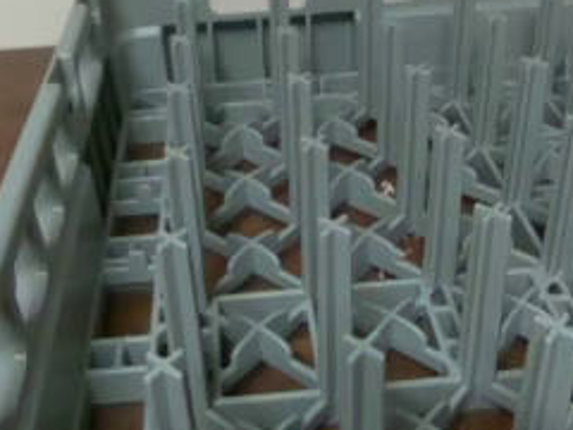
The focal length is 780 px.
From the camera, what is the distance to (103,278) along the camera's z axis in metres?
0.351

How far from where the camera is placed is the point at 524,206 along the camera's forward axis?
38.2 cm

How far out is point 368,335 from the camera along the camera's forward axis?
1.059 feet

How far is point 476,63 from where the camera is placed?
0.461 meters

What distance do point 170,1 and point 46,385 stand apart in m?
0.273

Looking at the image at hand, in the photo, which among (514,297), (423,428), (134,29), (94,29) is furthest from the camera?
(134,29)

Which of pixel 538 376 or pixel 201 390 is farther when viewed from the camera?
pixel 201 390

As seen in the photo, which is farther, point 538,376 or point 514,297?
point 514,297

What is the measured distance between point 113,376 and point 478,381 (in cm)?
13.8

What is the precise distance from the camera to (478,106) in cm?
44.0

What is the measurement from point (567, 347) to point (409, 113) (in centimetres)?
17.2

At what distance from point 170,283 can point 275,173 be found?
0.531ft

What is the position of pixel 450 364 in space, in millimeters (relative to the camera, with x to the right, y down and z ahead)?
(62, 56, 302)

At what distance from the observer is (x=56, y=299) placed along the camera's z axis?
0.928 feet

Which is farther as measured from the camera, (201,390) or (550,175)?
(550,175)

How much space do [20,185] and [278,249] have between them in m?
0.138

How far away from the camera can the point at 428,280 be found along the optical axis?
337 mm

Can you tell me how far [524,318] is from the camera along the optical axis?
1.063 ft

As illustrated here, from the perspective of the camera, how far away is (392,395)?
292 millimetres

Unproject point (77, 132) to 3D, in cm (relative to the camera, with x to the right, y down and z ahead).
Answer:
(-9.4, -3.7, 34.5)

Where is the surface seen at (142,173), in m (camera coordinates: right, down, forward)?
(-0.079, -0.024, 0.426)

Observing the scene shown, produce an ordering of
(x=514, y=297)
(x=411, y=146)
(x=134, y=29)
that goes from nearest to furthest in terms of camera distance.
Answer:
(x=514, y=297), (x=411, y=146), (x=134, y=29)

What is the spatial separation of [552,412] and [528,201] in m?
0.163
